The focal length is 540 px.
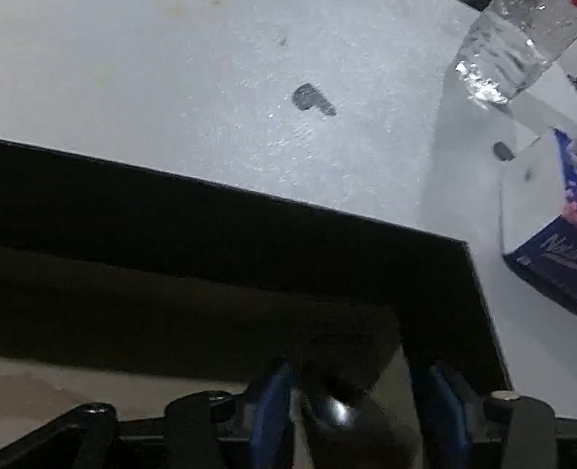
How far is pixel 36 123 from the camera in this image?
20.6 centimetres

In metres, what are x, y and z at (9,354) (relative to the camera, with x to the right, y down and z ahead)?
(-0.088, 0.036, 0.150)

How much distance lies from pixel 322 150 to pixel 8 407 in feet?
0.63

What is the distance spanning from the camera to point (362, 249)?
6.43 inches

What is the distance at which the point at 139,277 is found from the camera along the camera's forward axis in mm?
163

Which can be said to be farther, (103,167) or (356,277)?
(356,277)

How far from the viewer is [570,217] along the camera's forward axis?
9.88 inches

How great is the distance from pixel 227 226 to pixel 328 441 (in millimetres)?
85

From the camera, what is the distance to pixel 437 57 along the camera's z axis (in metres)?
0.41

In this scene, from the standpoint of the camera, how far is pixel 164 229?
0.15 m

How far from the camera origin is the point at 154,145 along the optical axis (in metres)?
0.23

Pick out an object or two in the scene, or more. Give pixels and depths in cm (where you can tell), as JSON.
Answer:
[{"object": "smartwatch", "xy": [354, 433]}, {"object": "black box", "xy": [143, 218], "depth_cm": 14.2}, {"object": "white table", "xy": [143, 7], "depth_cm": 28.1}]

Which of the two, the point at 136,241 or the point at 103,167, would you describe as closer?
the point at 103,167

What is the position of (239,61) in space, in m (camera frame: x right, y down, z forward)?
(-0.029, -0.095, 0.288)

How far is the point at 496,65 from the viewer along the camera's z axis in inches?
14.85

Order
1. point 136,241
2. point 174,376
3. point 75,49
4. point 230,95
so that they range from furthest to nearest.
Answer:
point 230,95 → point 75,49 → point 174,376 → point 136,241

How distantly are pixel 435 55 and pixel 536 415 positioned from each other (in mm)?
372

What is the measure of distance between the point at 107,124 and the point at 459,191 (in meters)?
0.20
